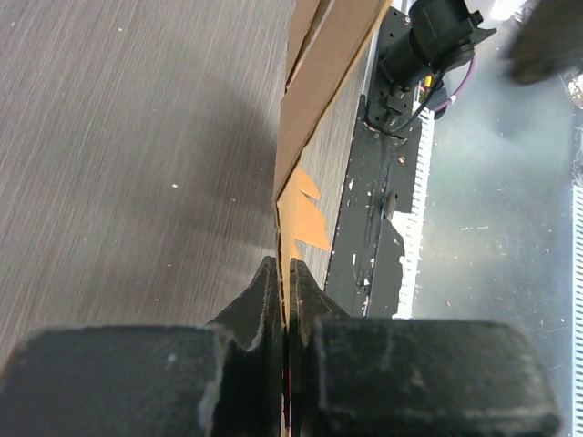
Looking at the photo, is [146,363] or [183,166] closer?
[146,363]

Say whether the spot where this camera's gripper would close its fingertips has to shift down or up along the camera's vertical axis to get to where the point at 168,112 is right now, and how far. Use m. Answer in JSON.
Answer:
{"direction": "up", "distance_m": 0.132}

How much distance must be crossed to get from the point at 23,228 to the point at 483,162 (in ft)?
1.98

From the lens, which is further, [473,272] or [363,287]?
[473,272]

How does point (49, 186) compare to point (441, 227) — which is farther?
point (441, 227)

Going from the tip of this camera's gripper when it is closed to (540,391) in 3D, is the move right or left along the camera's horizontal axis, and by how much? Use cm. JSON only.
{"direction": "right", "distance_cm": 2.5}

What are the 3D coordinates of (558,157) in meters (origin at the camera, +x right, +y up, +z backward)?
(0.493, 0.116, -0.653)

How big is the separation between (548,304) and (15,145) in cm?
73.8

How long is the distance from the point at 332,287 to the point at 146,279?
0.20 metres

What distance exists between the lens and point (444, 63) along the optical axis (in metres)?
0.41

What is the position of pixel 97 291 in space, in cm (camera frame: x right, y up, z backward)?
(-17.7, -6.4, -32.1)

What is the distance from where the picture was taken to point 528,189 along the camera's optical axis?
60.1cm

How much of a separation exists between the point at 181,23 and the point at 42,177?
0.22 m

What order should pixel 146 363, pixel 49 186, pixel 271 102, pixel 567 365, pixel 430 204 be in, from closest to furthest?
1. pixel 146 363
2. pixel 49 186
3. pixel 271 102
4. pixel 430 204
5. pixel 567 365

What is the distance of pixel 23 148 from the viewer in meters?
0.31

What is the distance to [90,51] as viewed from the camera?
1.150 feet

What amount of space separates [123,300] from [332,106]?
1.095ft

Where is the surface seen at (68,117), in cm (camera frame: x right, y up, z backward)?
(-21.1, 9.7, -33.3)

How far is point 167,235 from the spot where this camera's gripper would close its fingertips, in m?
0.24

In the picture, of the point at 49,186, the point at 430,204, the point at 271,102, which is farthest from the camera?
the point at 430,204

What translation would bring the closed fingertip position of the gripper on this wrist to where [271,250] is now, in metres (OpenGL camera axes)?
(-0.019, -0.015, -0.249)

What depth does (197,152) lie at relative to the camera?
379 mm

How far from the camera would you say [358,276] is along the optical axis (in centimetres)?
43.6

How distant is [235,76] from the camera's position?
1.348 ft

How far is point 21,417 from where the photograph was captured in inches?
1.13

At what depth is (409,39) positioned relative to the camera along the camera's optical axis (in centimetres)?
44.4

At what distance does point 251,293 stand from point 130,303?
274mm
